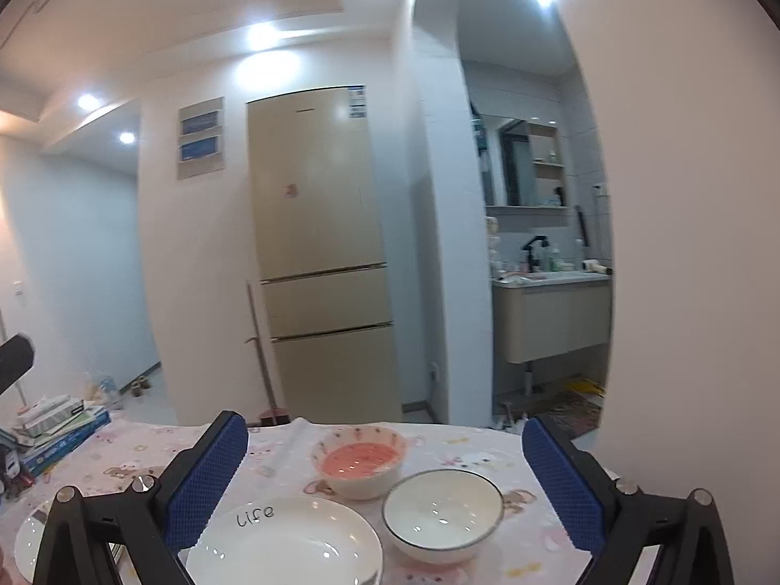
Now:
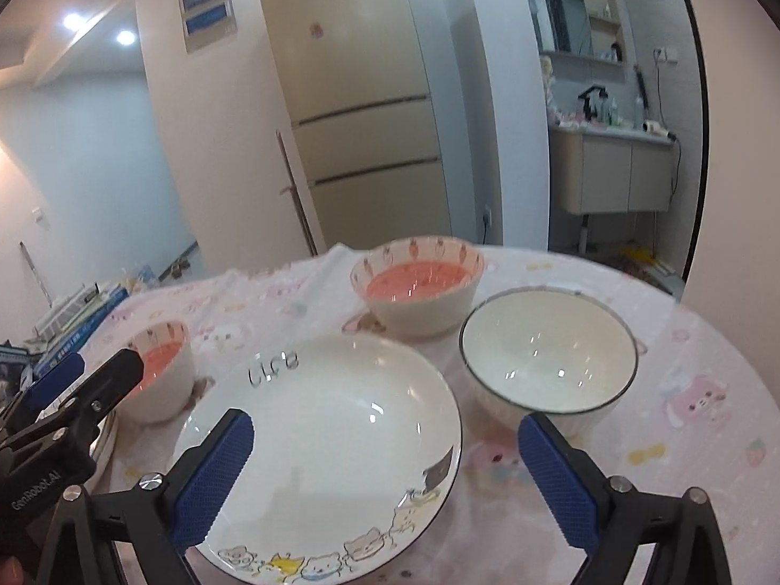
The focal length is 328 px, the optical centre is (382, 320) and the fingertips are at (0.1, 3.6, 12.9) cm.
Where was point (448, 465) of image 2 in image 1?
[375, 579]
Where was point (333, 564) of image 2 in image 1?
out of view
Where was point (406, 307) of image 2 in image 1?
[349, 482]
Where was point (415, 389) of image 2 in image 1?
[354, 535]
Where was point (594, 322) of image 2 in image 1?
[478, 490]
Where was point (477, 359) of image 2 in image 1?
[394, 521]
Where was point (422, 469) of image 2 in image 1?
[360, 582]
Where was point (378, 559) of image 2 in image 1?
out of view
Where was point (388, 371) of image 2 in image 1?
[336, 523]
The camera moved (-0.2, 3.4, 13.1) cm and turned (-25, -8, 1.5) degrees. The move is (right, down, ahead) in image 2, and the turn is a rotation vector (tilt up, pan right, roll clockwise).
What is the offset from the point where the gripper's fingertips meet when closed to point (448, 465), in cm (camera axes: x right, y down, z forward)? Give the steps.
Same point in image 1: (375, 579)
Lens distortion: too large to triangulate
Depth by eye ≈ 16.3 cm
Right of the camera ≈ 3.6 cm
Down from the camera ≈ 7.9 cm
Offset = (right, down, depth) - fingertips = (3.6, 7.9, 16.3) - (0.1, 3.6, 12.9) = (3.5, 4.3, 3.4) cm
Is that point where the fingertips would close? no
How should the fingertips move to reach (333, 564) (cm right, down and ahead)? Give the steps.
Same point in image 1: out of view, so can't triangulate
Depth by eye ≈ 13.5 cm
Right of the camera ≈ -2.6 cm
Down from the camera ≈ 12.8 cm
Offset = (right, down, depth) - fingertips = (-2.6, 12.8, 13.5) - (0.1, 3.6, 12.9) = (-2.7, 9.2, 0.6) cm
Is that point where the fingertips would close? no
